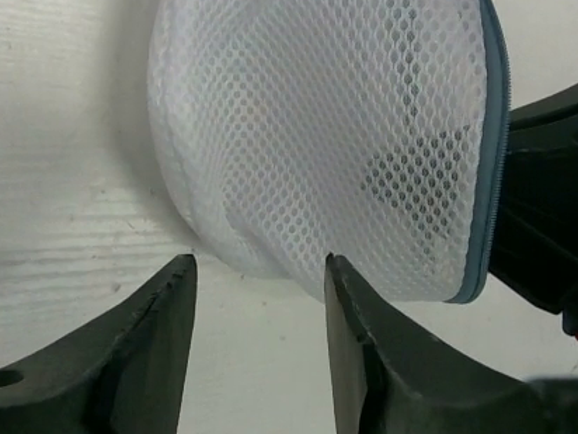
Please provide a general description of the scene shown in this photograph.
A white mesh bag with a greyish-blue zipped edge is in view above a pale, wood-grained surface. Two dark gripper fingers extend from the bottom of the image towards the bag. Another black object, which appears to be a mechanical part, is visible at the right beside the zipped edge.
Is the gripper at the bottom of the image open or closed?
It is open.
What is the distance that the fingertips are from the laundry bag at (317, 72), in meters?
About 0.074 m.
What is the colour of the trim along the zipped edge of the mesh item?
Greyish blue
